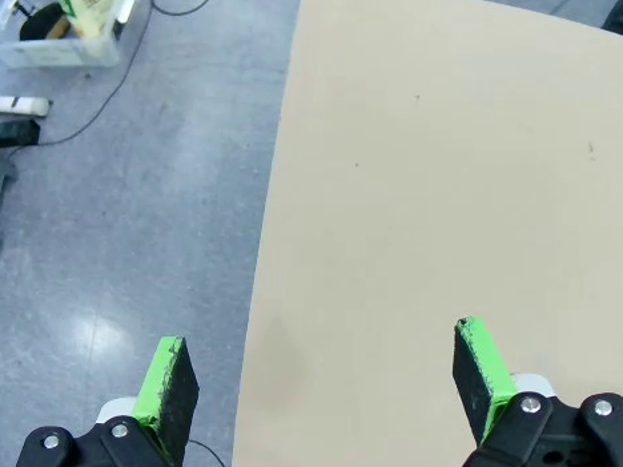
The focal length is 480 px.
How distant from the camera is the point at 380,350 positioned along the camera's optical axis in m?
0.392

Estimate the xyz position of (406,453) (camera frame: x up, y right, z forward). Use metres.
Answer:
(-0.184, 0.076, 0.369)

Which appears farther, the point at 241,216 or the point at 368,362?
the point at 241,216

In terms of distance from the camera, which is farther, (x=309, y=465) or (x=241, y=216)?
(x=241, y=216)

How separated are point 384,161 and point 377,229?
0.213ft

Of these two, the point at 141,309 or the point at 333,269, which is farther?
the point at 141,309

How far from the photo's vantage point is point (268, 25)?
4.950 ft

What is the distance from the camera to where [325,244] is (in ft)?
1.364

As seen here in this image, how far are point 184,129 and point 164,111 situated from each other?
0.104m

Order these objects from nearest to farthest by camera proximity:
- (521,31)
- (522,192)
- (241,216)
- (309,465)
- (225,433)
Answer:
(309,465), (522,192), (521,31), (225,433), (241,216)

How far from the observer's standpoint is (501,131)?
44.1 centimetres

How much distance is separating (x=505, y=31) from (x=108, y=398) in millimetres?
1272

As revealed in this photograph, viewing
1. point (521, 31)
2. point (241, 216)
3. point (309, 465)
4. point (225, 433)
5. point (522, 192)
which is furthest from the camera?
point (241, 216)

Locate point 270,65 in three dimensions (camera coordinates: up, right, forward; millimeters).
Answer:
(530, -134, 1466)

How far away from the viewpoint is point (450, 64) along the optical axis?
460mm

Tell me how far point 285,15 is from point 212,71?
1.049ft

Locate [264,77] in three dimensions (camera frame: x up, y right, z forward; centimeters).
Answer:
(48.6, -15.2, 145.6)

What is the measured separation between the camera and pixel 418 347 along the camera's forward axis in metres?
0.392

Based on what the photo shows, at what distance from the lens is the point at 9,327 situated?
126.9 cm

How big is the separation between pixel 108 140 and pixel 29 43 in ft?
1.570

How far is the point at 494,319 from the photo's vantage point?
0.396 meters

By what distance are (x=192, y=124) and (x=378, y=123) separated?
1.092 metres

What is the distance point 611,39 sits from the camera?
470 millimetres
